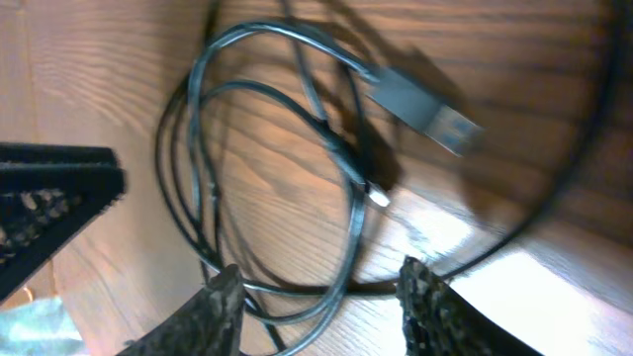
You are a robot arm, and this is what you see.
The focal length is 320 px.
| the USB plug at (399, 94) observed depth (m) | 0.117 |
| the USB plug at (399, 94) measured length (m) | 0.040 |
